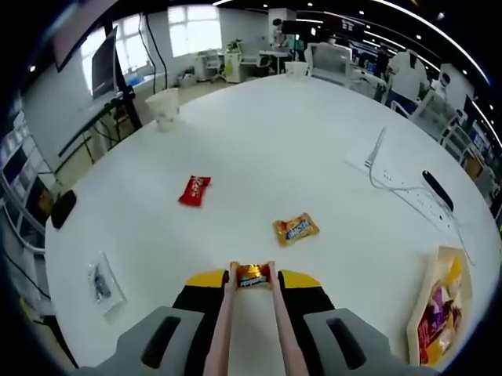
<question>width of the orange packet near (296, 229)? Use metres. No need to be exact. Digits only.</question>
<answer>0.02</answer>
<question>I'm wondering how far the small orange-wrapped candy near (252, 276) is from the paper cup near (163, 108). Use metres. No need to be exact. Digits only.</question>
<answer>0.33</answer>
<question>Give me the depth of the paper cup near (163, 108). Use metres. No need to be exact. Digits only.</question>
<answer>0.27</answer>
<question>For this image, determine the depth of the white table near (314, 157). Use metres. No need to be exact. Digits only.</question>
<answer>0.24</answer>
